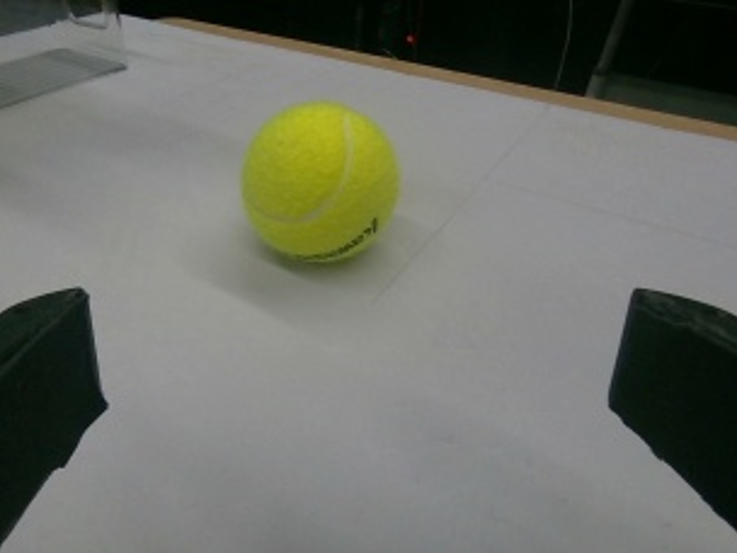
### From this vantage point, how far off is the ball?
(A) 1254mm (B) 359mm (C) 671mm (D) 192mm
(D)

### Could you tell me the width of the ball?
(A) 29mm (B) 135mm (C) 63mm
(C)

